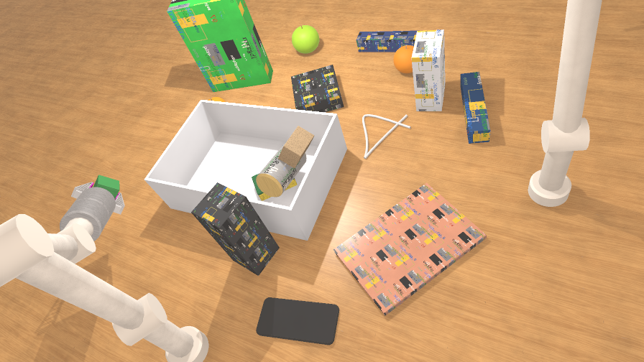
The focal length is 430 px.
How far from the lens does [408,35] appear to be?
46.81 inches

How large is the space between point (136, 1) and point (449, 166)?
5.135 feet

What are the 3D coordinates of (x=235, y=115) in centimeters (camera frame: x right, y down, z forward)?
(-22.0, -16.7, 109.8)

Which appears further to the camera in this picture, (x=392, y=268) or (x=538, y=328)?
(x=392, y=268)

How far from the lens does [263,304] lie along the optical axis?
848 mm

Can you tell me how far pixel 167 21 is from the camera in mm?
1663

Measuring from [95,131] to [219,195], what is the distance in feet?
2.543

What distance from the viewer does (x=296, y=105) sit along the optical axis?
3.684 feet

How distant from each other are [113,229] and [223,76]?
0.521 meters

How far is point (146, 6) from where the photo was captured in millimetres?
1787

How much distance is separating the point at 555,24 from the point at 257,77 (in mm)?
821

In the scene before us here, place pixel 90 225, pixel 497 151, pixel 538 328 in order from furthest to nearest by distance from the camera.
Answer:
1. pixel 497 151
2. pixel 90 225
3. pixel 538 328

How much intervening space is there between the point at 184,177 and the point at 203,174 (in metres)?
0.049

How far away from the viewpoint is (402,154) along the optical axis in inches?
39.44

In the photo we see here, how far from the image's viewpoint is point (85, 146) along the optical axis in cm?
130.9

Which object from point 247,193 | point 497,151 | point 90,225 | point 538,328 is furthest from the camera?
point 247,193

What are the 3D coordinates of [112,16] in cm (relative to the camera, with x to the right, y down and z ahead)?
(-87.2, -68.3, 180.2)

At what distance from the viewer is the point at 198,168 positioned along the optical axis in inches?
44.52

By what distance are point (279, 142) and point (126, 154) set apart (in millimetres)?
467

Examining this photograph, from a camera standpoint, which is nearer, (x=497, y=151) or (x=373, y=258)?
(x=373, y=258)

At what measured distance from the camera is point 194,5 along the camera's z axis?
1089 millimetres

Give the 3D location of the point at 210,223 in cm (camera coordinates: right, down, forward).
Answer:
(-19.7, 7.5, 76.3)
